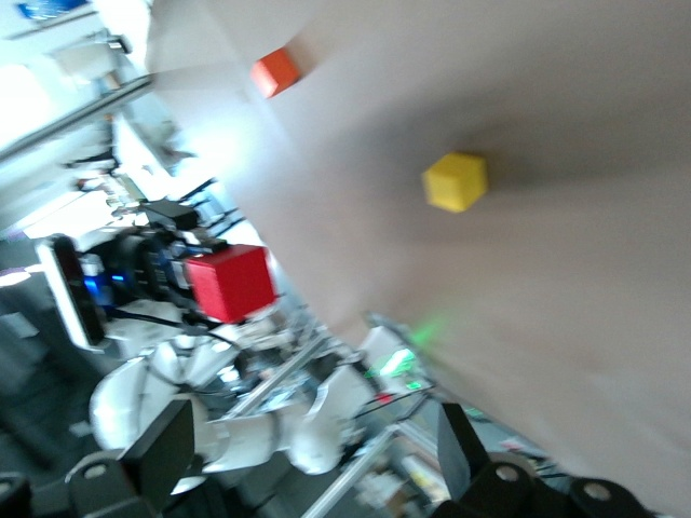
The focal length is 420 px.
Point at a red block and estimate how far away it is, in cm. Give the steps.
Pixel: (274, 72)
Edge pixels: (256, 85), (291, 61)
Size in pixels = √((291 − 256)² + (85 − 61)²) = 42 px
True size ≈ 7.4 cm
Depth = focal length × true size / size in pixels = 420 × 7.4 / 42 = 74.0 cm
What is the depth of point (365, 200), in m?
0.777
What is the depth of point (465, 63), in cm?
42.8
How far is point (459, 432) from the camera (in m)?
0.125
